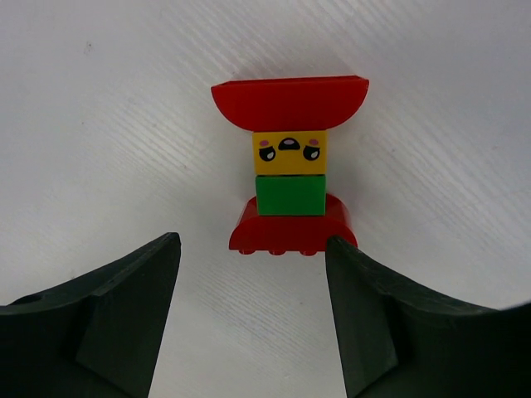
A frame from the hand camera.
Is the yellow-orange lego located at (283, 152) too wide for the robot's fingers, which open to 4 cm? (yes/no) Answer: No.
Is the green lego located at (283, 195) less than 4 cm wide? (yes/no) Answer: Yes.
